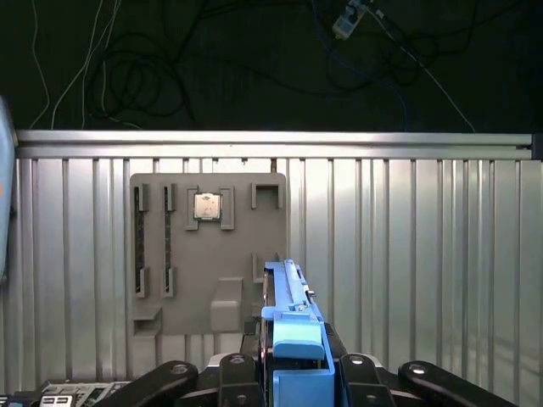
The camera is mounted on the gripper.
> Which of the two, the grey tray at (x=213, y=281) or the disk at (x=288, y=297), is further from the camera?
grey tray
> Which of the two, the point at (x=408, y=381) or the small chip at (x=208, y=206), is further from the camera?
small chip at (x=208, y=206)
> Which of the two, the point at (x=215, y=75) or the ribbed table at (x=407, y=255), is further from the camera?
point at (x=215, y=75)
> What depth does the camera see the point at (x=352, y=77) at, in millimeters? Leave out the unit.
1321
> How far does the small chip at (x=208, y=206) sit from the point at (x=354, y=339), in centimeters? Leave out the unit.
27.7
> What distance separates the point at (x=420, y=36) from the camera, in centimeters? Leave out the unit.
132.7
